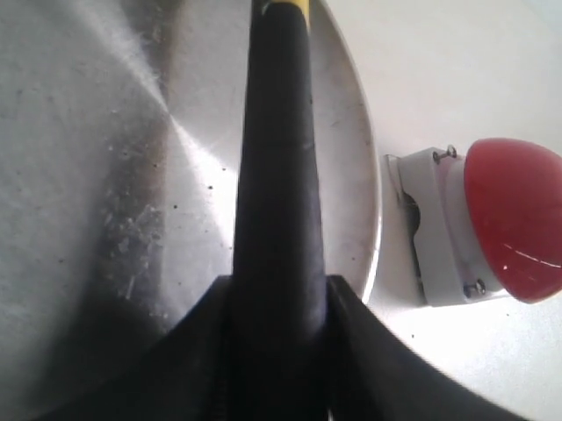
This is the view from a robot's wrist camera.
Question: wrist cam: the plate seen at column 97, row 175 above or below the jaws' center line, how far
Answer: up by 3cm

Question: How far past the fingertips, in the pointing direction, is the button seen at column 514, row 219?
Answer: ~9cm

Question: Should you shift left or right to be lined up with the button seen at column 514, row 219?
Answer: right

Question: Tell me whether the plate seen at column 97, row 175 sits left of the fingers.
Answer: yes

